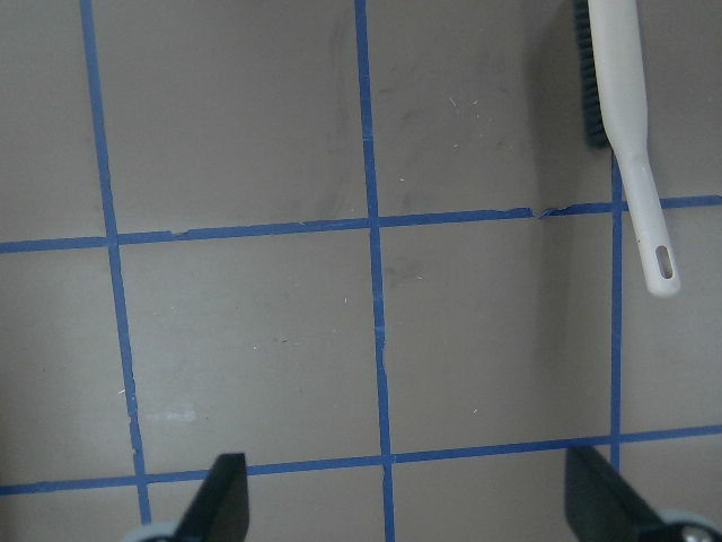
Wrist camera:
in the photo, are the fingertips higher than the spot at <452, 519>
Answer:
yes
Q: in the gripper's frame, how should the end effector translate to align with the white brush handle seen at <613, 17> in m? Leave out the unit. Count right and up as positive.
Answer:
[+0.192, +0.239]
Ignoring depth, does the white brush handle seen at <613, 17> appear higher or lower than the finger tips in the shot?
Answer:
higher
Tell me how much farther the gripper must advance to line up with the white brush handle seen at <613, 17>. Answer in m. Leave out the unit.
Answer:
0.299
